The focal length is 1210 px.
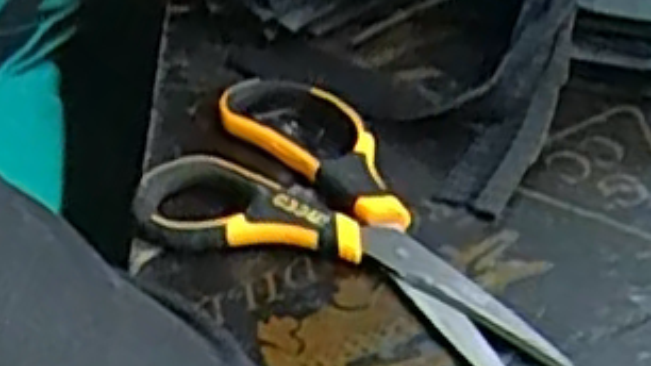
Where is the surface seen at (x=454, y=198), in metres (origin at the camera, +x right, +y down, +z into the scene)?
(0.052, 0.006, 0.485)

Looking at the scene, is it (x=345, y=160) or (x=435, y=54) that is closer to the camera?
(x=345, y=160)

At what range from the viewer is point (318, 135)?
1.699 feet

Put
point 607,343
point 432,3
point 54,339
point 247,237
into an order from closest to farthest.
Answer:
point 54,339 → point 607,343 → point 247,237 → point 432,3

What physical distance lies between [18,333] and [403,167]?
0.30m

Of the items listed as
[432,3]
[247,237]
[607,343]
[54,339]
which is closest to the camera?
[54,339]

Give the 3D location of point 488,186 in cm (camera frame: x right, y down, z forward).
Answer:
(6.6, 0.1, 48.8)

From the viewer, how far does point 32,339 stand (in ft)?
0.72

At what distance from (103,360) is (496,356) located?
8.41 inches

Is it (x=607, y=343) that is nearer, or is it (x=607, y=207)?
(x=607, y=343)

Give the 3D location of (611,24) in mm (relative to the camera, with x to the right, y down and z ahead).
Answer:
(123, -68, 513)

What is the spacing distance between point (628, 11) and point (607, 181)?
0.08m

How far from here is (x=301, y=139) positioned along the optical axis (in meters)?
0.52

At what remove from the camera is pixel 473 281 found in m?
0.44

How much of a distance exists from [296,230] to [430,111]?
0.10 metres

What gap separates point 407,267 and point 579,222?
0.245ft

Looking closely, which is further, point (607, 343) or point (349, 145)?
point (349, 145)

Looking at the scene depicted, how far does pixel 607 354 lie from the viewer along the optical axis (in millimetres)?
414

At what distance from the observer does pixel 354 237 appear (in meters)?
0.46

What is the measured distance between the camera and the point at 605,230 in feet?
1.53

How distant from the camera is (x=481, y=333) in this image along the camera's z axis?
421 millimetres

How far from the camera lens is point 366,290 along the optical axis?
45.1 centimetres

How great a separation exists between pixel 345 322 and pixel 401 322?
0.02m
